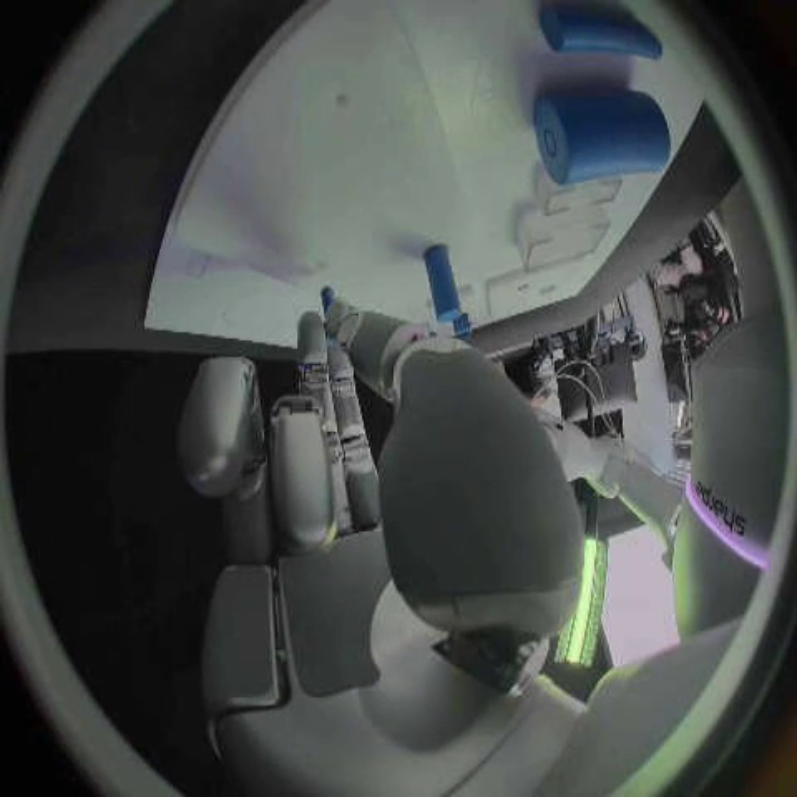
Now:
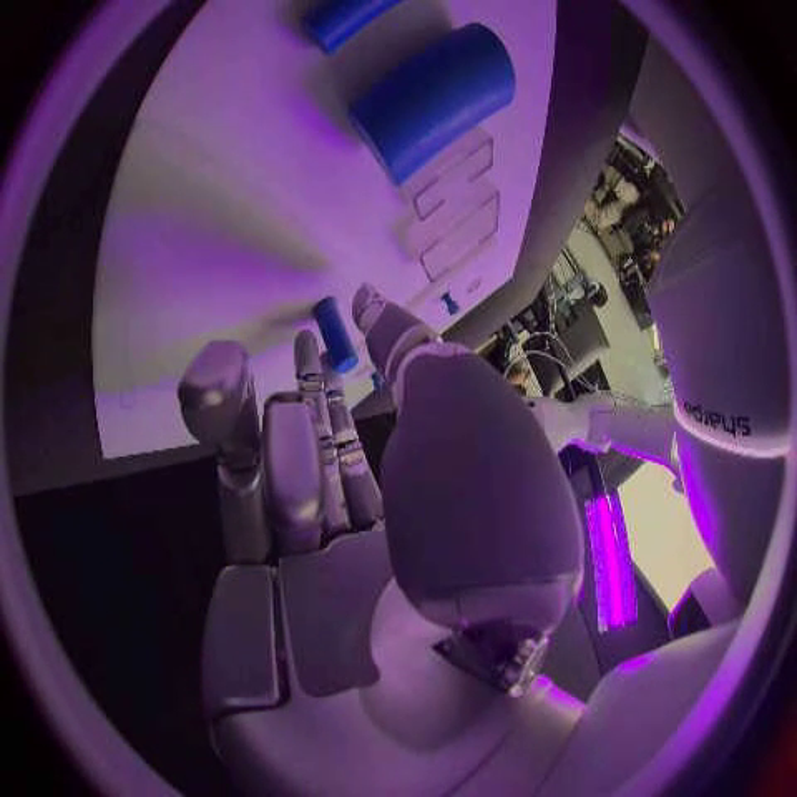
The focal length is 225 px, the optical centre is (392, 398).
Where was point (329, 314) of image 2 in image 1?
[441, 262]
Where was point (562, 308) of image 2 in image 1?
[602, 343]
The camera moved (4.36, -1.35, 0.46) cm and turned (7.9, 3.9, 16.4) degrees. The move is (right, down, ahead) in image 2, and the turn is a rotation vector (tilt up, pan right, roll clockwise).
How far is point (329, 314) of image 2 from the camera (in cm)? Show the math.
Match in image 1: (441, 262)
Lens distortion: too large to triangulate
Estimated depth ~ 13.5 cm
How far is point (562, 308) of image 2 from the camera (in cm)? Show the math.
Match in image 1: (602, 343)
Lens distortion: too large to triangulate
Estimated depth ~ 132.0 cm
